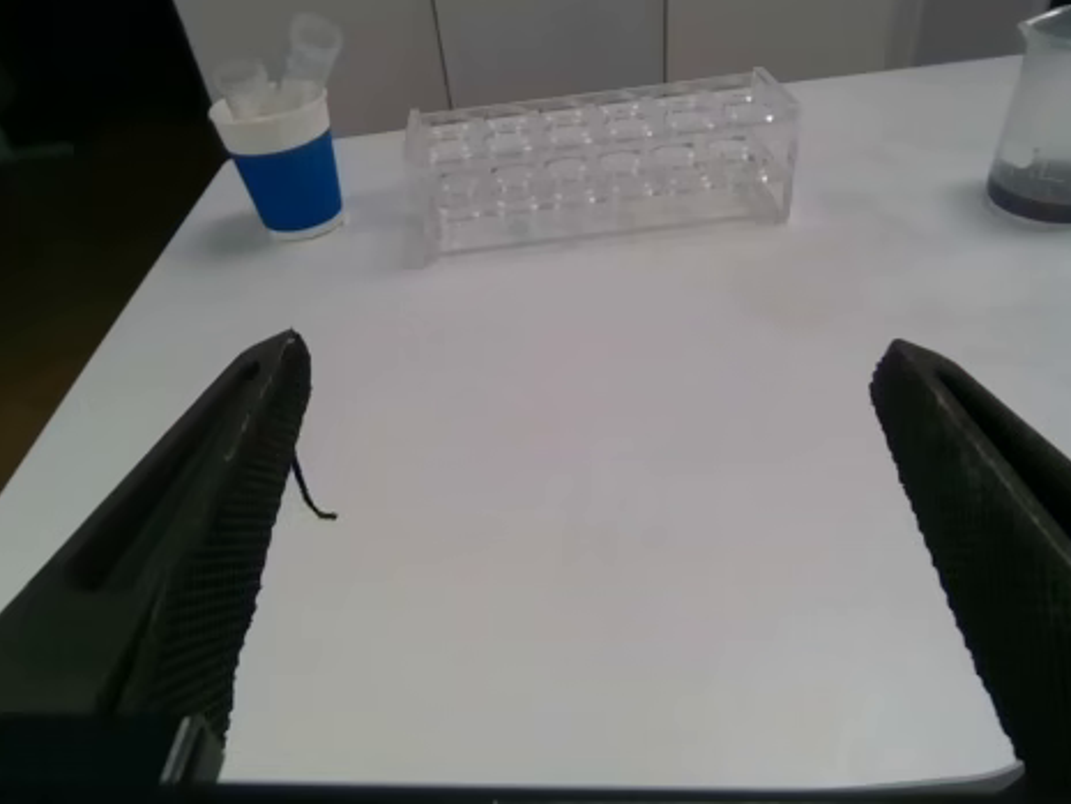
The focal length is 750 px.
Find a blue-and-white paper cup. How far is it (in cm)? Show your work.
Position in the image: (275, 143)
Endpoints: (269, 116), (287, 239)
Apparent span = sqrt((287 - 269)^2 + (239 - 116)^2) = 124 px
True span ≈ 8.5 cm
Depth = focal length * true span / apparent span = 750 * 8.5 / 124 = 51.4 cm
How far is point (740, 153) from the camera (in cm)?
45.6
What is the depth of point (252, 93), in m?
0.50
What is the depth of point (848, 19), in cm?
108.0
